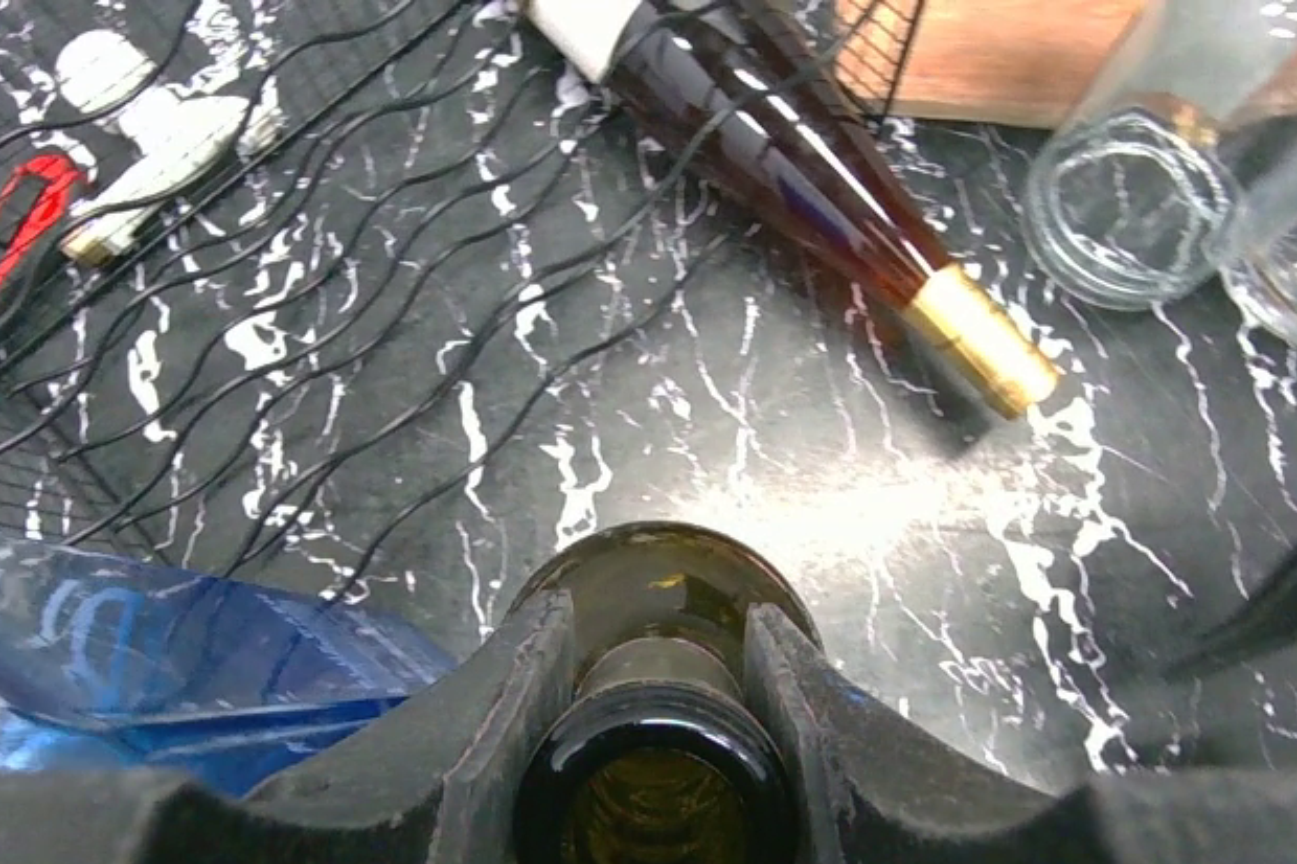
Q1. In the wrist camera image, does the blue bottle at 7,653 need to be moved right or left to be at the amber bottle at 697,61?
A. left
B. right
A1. B.

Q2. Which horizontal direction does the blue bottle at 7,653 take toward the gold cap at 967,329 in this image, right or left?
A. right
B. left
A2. A.

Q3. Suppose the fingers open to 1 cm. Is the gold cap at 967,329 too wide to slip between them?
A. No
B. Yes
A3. B.

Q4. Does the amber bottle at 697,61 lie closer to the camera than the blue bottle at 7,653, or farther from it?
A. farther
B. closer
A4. A.

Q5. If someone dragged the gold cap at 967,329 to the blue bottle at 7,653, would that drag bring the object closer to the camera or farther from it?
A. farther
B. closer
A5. B.

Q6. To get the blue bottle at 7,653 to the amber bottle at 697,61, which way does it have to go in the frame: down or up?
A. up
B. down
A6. A.

